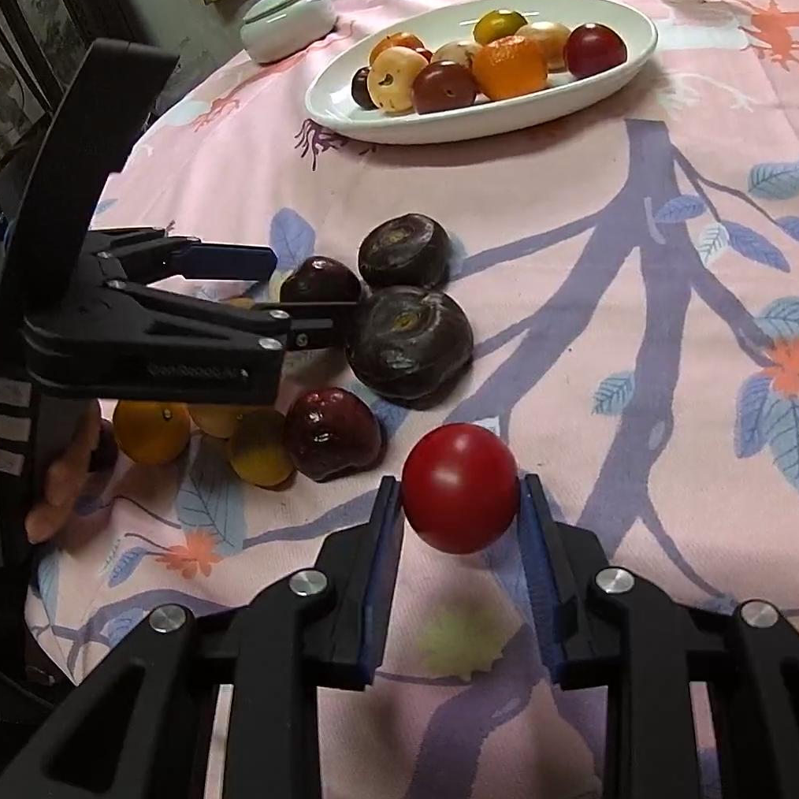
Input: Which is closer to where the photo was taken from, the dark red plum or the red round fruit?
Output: red round fruit
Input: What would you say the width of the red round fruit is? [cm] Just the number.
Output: 2.8
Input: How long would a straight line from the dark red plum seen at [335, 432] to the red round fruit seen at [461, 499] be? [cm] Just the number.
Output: 6.1
